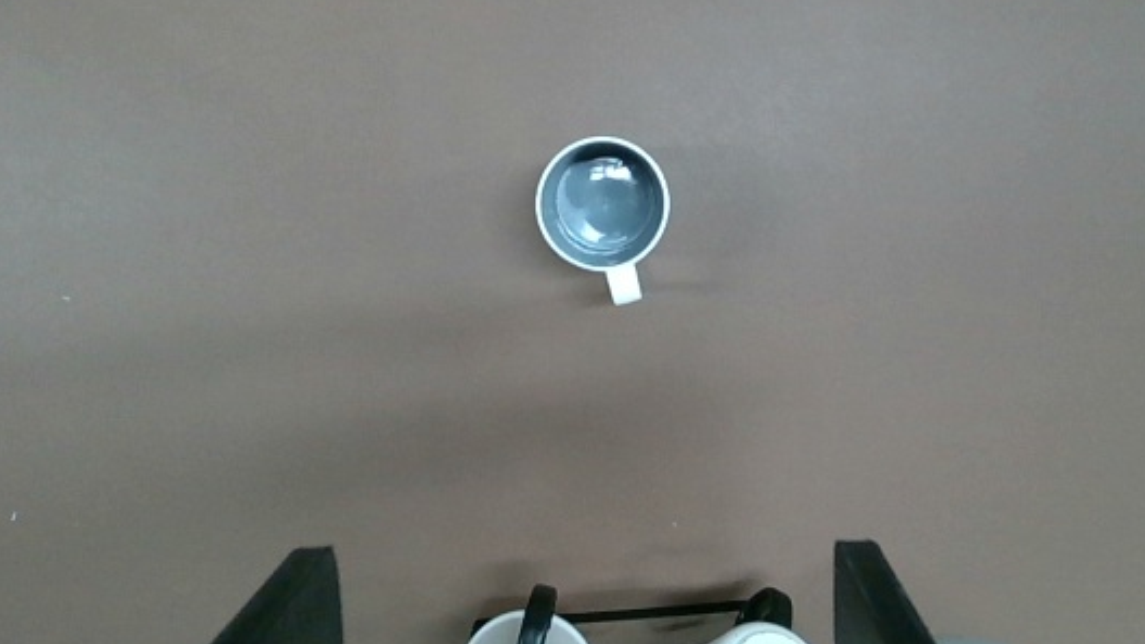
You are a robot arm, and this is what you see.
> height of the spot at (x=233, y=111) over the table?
It's 0.0 centimetres up.
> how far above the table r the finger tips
The tips are 45.2 centimetres up.
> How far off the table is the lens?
It's 61.0 centimetres up.
